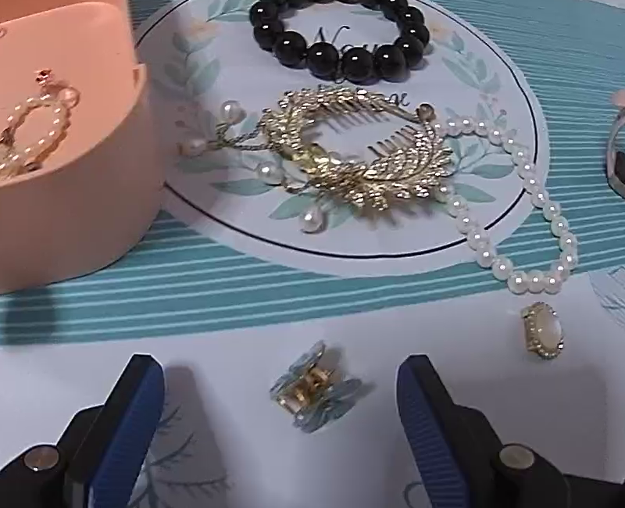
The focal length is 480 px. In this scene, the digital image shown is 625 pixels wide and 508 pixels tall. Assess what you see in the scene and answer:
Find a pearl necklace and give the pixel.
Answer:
(529, 241)

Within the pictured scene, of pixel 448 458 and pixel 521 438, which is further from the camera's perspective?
pixel 521 438

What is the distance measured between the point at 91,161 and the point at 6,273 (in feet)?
0.166

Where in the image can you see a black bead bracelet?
[341,30]

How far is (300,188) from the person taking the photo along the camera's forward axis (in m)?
0.167

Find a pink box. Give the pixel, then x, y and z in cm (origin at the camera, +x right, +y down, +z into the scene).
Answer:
(44, 241), at (-7.6, -0.3, 12.2)

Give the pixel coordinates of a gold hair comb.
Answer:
(357, 155)

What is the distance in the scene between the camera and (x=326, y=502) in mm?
118

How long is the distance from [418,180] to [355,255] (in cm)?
3.5

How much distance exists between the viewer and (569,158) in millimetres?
201

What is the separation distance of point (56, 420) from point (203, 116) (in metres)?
0.126

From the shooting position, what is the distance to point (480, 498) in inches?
2.71

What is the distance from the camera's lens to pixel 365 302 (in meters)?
0.150

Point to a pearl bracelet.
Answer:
[13,147]

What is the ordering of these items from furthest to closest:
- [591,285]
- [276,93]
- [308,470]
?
1. [276,93]
2. [591,285]
3. [308,470]

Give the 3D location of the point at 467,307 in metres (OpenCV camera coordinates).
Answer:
(0.052, 0.018, 0.154)

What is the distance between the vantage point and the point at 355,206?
0.169m

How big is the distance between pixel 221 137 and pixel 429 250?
8.8 centimetres

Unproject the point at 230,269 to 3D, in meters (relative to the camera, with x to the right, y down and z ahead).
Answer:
(-0.026, 0.005, 0.151)

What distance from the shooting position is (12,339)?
0.127m

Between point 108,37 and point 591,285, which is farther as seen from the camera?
point 108,37

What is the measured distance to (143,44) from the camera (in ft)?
0.671
